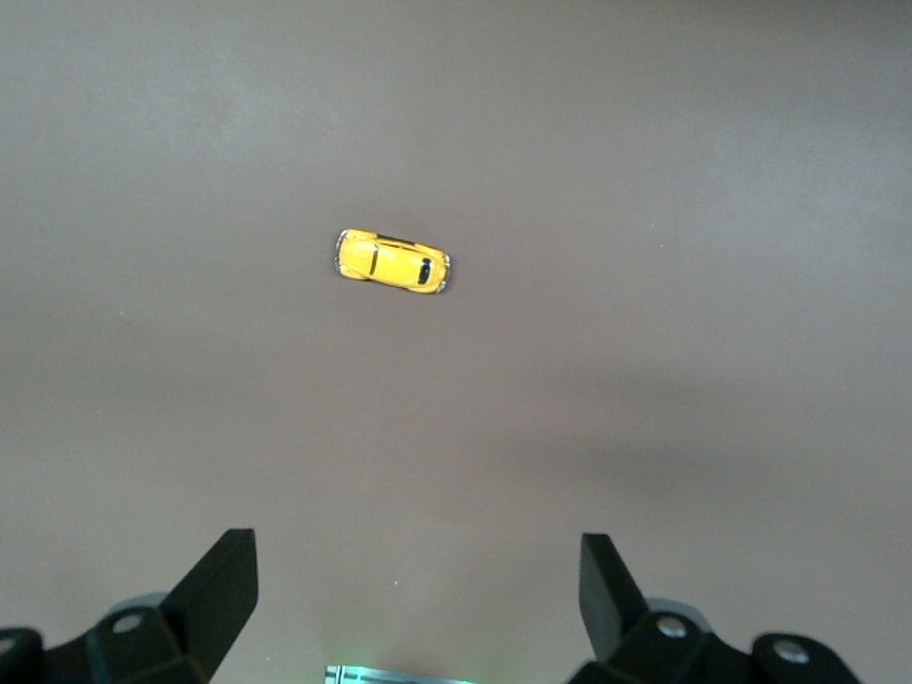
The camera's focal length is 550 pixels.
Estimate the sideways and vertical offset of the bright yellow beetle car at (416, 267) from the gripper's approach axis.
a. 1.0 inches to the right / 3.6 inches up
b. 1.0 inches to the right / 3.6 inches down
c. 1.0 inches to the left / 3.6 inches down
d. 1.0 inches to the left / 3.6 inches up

d.

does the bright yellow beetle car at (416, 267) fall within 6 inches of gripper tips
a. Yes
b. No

b.

